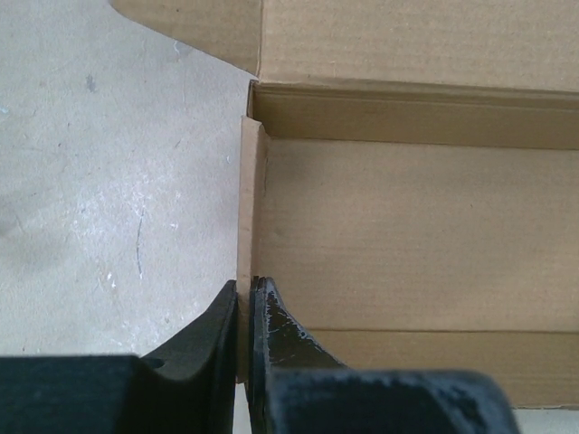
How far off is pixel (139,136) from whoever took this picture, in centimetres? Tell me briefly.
21.1 cm, roughly.
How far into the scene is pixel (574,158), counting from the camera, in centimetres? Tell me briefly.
The depth is 19.4 cm.
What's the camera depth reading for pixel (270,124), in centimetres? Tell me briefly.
Roughly 16.1 cm from the viewpoint.
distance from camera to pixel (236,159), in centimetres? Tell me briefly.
That's 20.9 cm.
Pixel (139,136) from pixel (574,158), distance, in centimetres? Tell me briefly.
22.3 cm or so.
